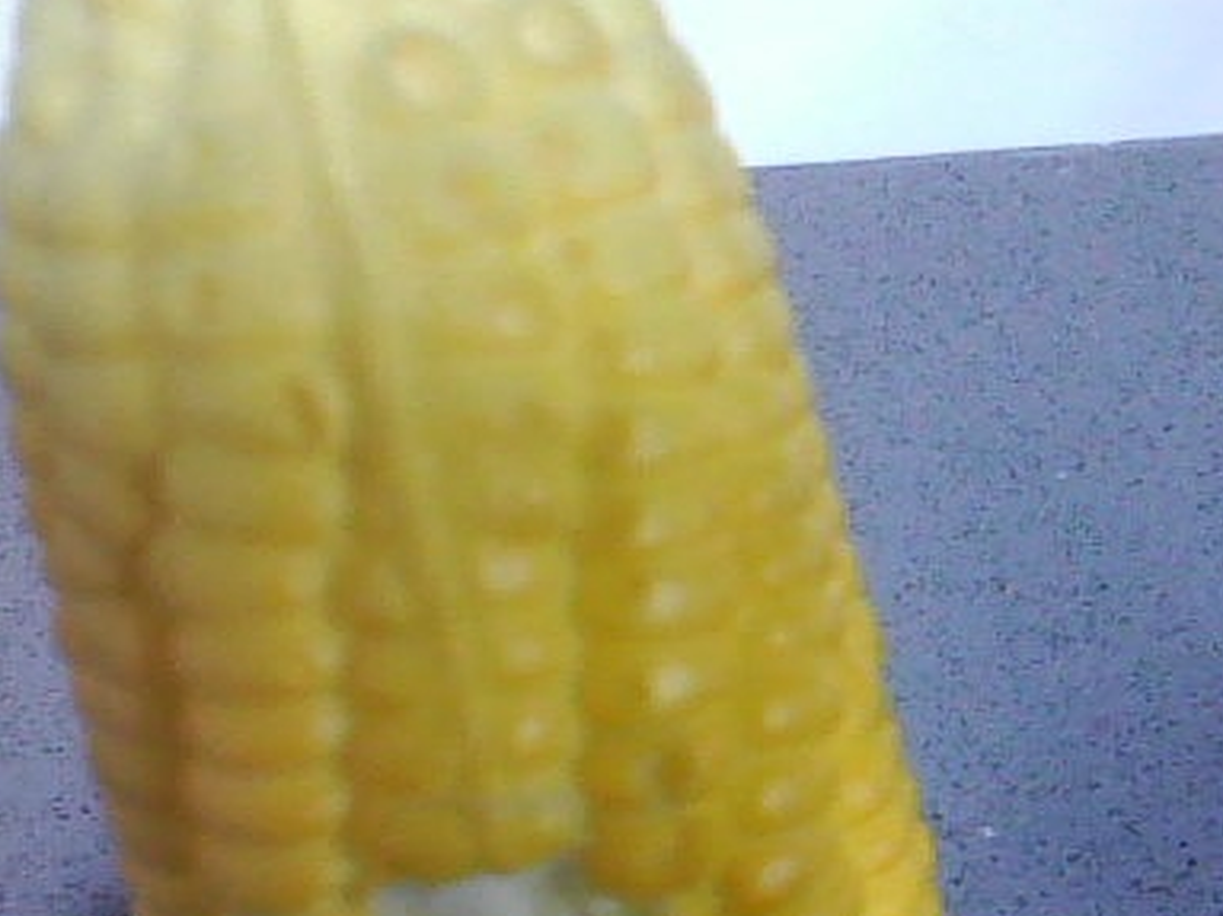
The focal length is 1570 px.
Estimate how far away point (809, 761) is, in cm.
8.6
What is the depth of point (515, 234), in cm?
7.5
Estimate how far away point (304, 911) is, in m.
0.082
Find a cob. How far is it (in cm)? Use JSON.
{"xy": [474, 639], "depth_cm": 7.8}
